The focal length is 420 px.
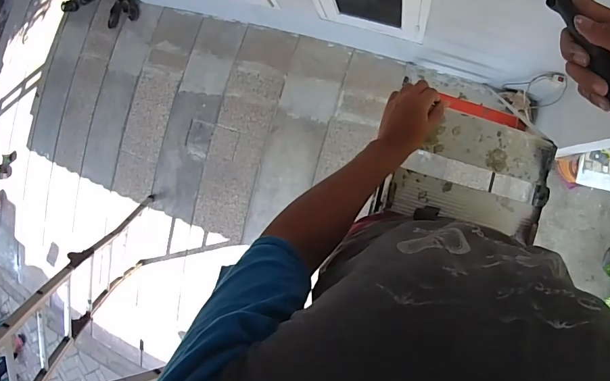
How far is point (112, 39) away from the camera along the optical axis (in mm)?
2983

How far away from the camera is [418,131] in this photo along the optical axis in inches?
24.79

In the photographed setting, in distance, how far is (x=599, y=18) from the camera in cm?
26.6

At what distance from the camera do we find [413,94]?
64.7cm

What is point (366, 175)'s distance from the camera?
608 millimetres

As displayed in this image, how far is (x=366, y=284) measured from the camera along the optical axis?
0.29 meters

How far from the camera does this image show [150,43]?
2941 mm

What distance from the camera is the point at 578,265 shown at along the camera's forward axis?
226.6cm

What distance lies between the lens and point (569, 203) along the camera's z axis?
7.532ft
